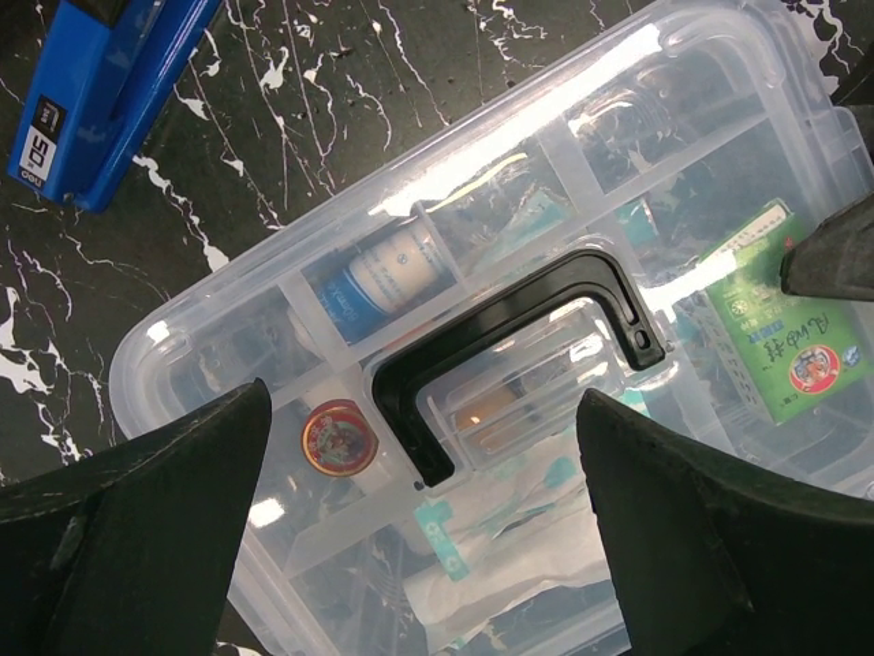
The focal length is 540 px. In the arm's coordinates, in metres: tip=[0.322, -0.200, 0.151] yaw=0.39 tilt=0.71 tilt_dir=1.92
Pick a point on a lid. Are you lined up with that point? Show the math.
Lid: at (590, 235)
Where the gripper would land if lowered vertically: (420, 396)
Offset right in the image: about 0.047 m
Offset up in the image: about 0.044 m
Image right, in the arm's axes = (cos(yaw), sin(yaw)) = (cos(0.39), sin(0.39)) = (0.925, 0.380)
Image up, in the arm's axes = (-sin(yaw), cos(yaw)) = (-0.380, 0.925)
Move = offset right * image right + offset up * image up = 0.047 * (0.925, 0.380) + 0.044 * (-0.380, 0.925) = (0.027, 0.059) m
New position = tip + move = (0.322, -0.200) + (0.027, 0.059) = (0.349, -0.141) m
Distance to move = sqrt(0.027^2 + 0.059^2) = 0.065 m
Lined up (within 0.02 m)? 0.065 >= 0.02, so no
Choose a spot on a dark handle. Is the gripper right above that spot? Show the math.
Dark handle: at (590, 274)
Where the gripper would land if lowered vertically: (420, 396)
Offset right in the image: about 0.048 m
Offset up in the image: about 0.034 m
Image right, in the arm's axes = (cos(yaw), sin(yaw)) = (cos(0.39), sin(0.39)) = (0.925, 0.380)
Image up, in the arm's axes = (-sin(yaw), cos(yaw)) = (-0.380, 0.925)
Move = offset right * image right + offset up * image up = 0.048 * (0.925, 0.380) + 0.034 * (-0.380, 0.925) = (0.031, 0.050) m
New position = tip + move = (0.322, -0.200) + (0.031, 0.050) = (0.353, -0.150) m
Distance to move = sqrt(0.031^2 + 0.050^2) = 0.059 m
Lined up (within 0.02 m)? 0.059 >= 0.02, so no
